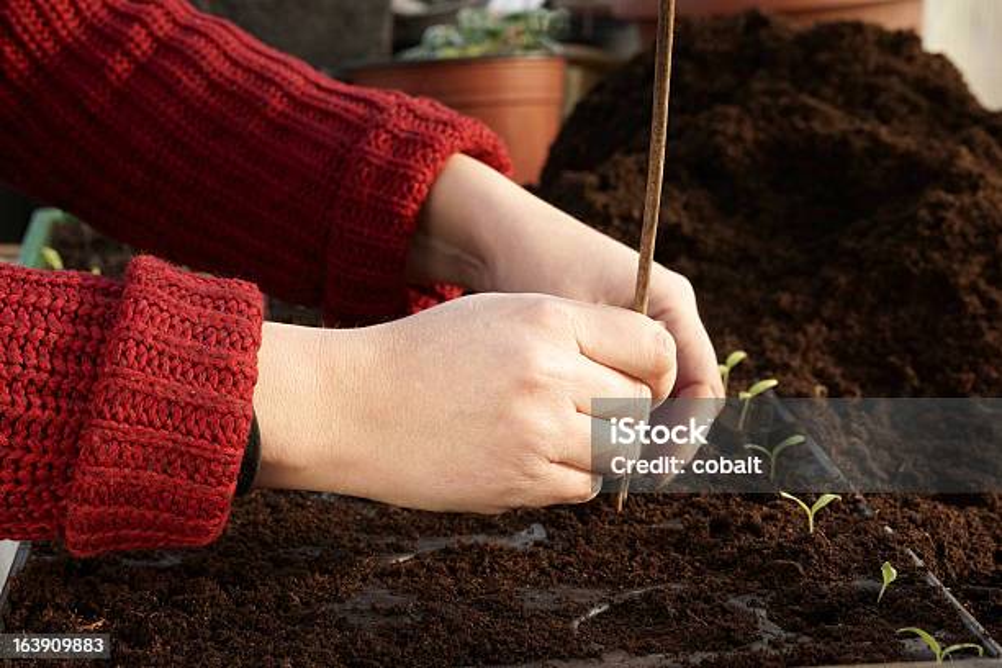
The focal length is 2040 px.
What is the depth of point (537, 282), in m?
0.91
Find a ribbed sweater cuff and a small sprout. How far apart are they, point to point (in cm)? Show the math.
Ribbed sweater cuff: pixel (166, 415), depth ≈ 74.7 cm
Small sprout: pixel (938, 647), depth ≈ 76.4 cm
Offset across the image ≈ 30.0 cm
Depth offset = 76.4 − 74.7 = 1.7 cm
Total distance = √(offset across the image² + depth offset²) = √(30.0² + 1.7²) = 30.0 cm
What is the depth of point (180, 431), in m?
0.75
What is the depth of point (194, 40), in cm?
101.4
